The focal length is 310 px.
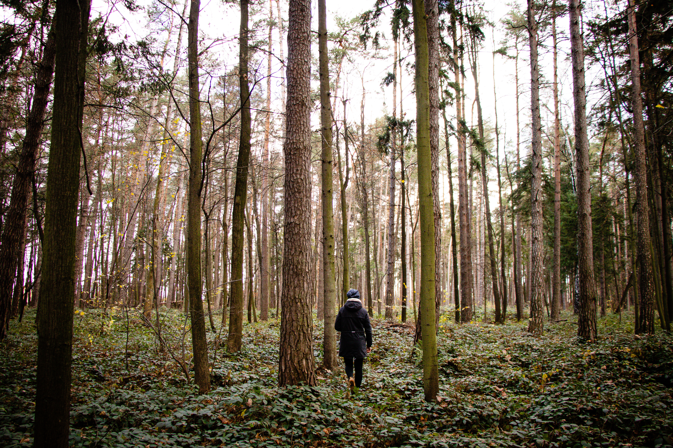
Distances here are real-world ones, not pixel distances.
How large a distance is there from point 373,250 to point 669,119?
13.9m

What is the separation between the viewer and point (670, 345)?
656 cm

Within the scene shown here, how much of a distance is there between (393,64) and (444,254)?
28.5 metres

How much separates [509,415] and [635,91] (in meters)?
10.7

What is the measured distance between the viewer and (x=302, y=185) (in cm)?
520

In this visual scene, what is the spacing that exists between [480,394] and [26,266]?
20309mm

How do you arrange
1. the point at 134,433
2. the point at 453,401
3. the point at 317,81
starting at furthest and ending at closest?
the point at 317,81
the point at 453,401
the point at 134,433

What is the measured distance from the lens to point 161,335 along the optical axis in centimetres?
594

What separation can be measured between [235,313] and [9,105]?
9.95 metres

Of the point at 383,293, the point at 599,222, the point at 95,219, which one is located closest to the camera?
the point at 599,222

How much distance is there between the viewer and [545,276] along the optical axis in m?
24.8

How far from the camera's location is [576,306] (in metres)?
17.6

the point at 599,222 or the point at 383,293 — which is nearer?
the point at 599,222

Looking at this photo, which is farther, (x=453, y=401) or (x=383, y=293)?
(x=383, y=293)

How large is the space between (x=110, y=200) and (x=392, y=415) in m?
8.57

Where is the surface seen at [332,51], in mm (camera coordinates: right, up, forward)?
(-131, 6445, 11773)

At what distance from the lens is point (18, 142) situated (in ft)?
32.7

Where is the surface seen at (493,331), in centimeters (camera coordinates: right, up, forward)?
(558, -383, 1120)

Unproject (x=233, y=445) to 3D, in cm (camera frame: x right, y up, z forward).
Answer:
(-102, -221, 312)

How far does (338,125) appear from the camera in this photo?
10.0 metres

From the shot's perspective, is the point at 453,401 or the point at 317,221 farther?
the point at 317,221

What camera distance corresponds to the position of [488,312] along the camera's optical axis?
22891 millimetres

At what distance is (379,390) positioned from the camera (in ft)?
17.6
